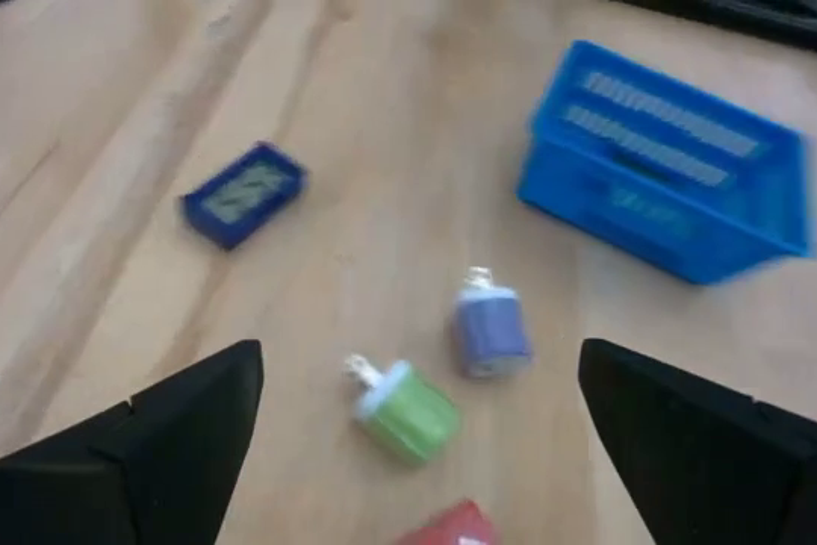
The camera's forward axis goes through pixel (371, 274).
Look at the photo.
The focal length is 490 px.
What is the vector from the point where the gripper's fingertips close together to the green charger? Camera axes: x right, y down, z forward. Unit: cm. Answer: 0.2, 3.4, 7.9
